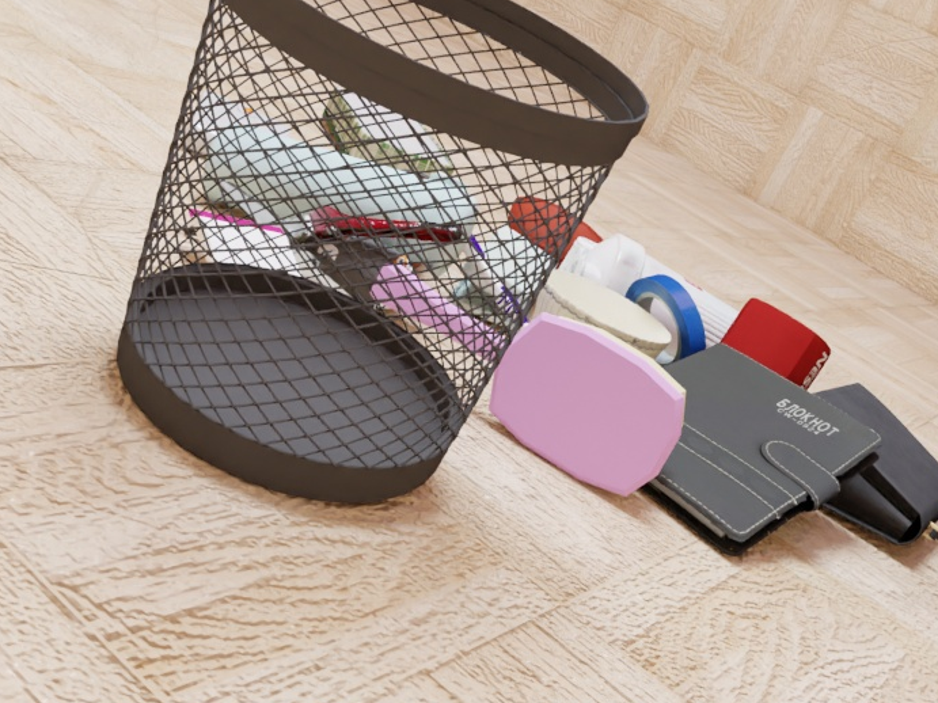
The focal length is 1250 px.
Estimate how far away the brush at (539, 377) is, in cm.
83.0
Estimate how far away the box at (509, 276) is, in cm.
110.8
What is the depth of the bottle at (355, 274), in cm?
92.1
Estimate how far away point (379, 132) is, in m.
1.362
